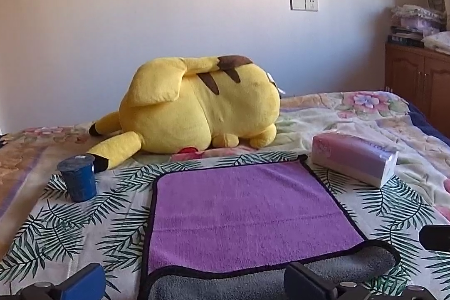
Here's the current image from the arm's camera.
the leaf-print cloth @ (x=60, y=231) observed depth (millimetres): 444
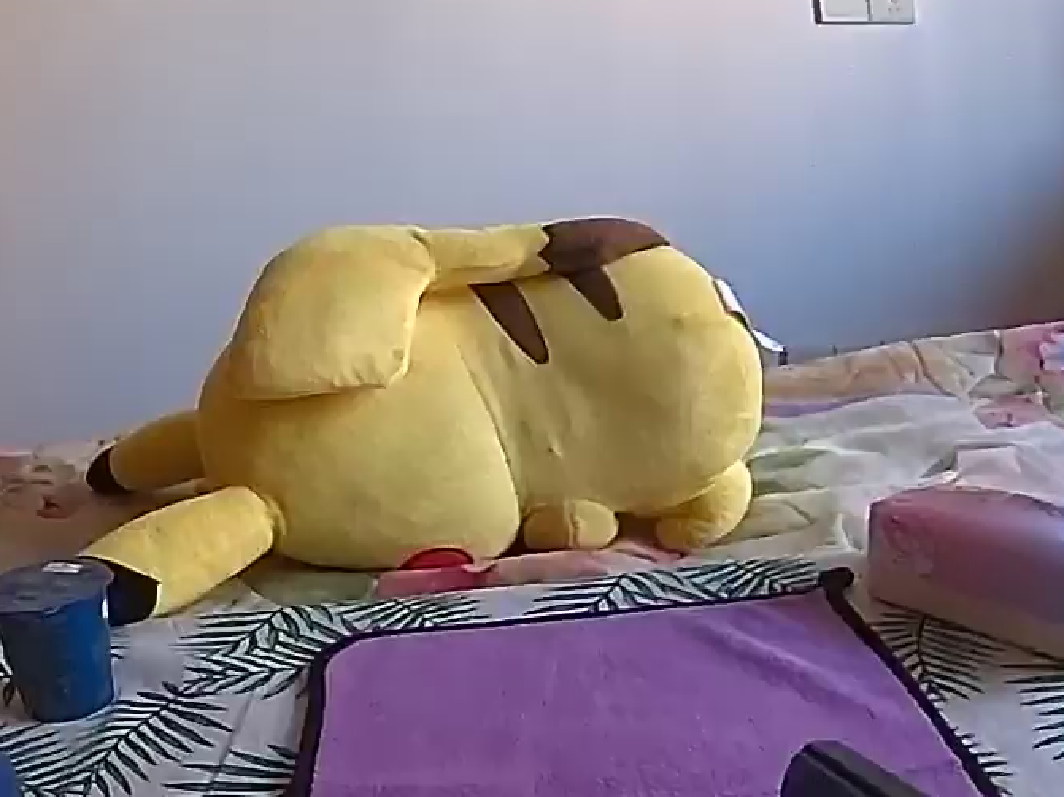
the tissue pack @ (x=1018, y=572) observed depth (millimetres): 545
